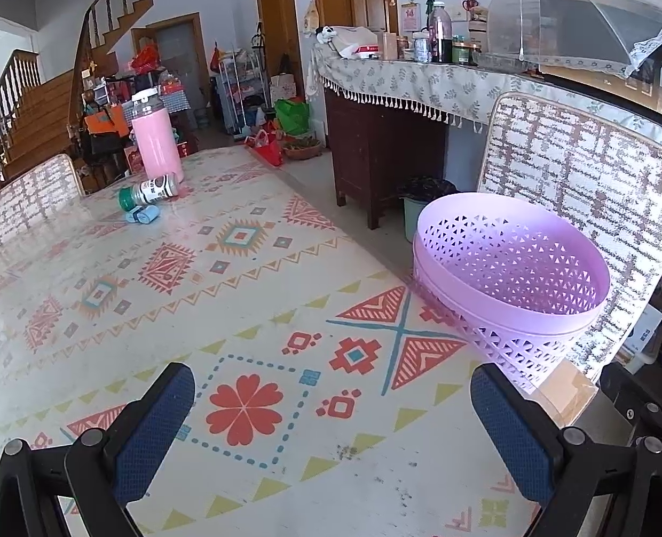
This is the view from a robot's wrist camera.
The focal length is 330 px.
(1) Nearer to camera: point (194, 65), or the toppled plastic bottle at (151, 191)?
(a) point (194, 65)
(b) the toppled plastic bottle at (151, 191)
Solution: (b)
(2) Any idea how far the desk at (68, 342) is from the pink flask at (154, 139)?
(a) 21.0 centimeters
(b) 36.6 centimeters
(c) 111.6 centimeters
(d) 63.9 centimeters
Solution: (b)
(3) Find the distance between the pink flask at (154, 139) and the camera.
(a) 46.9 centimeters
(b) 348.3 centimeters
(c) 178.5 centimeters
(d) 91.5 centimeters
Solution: (a)
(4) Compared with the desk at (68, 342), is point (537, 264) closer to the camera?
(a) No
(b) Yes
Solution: (a)
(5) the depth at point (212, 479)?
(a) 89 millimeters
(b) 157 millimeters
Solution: (b)
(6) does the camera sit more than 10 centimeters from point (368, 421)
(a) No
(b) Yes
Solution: (b)
